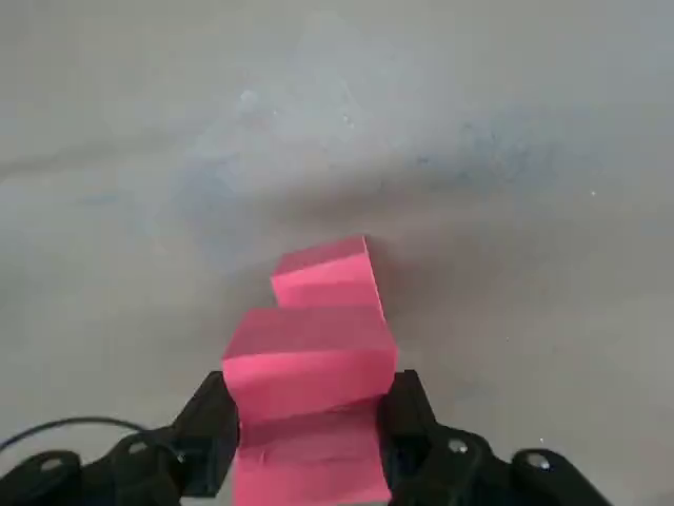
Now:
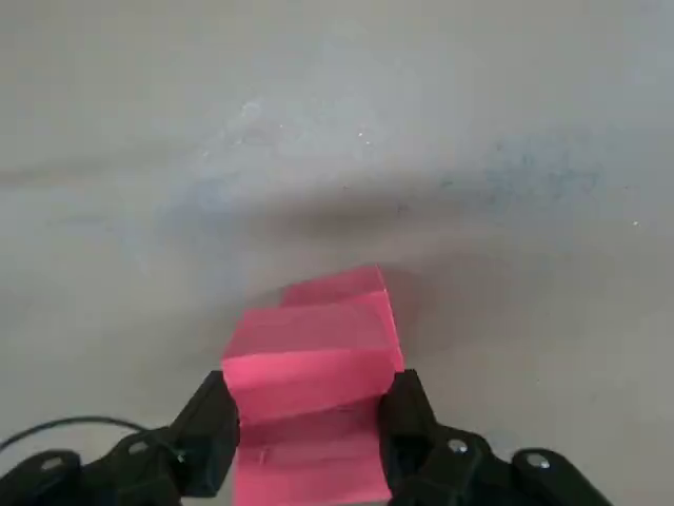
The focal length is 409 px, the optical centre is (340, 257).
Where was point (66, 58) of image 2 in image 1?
[82, 59]
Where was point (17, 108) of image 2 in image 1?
[41, 105]
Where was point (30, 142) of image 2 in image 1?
[53, 136]
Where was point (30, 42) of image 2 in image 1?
[50, 46]
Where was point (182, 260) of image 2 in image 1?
[190, 237]
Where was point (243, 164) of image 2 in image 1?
[242, 150]
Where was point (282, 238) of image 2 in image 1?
[278, 215]
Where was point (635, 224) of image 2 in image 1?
[593, 195]
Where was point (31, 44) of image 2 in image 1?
[51, 48]
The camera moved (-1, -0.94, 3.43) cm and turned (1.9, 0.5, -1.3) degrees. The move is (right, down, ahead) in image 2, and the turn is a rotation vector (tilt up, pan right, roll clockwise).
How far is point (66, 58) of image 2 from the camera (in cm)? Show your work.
Same point in image 1: (82, 59)
Lens distortion: small
With the camera's turn undone = (82, 59) rotated by (-1.9, -0.5, 1.3) degrees = (85, 69)
Disparity in x = 85 - 66 = 19 px
Pixels from centre = 85 - 340 = -255 px
Depth = (focal length * move right - pixels from centre * move ahead) / disparity = (409 * (-1) - (-255) * 3.43) / 19 = (-409 - (-874.65)) / 19 = 465.65 / 19 = 24.5 cm
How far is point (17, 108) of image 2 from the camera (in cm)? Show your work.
Same point in image 1: (41, 105)
Lens distortion: small
With the camera's turn undone = (41, 105) rotated by (-1.9, -0.5, 1.3) degrees = (42, 113)
Disparity in x = 42 - 17 = 25 px
Pixels from centre = 42 - 340 = -298 px
Depth = (focal length * move right - pixels from centre * move ahead) / disparity = (409 * (-1) - (-298) * 3.43) / 25 = (-409 - (-1022.14)) / 25 = 613.14 / 25 = 24.5 cm
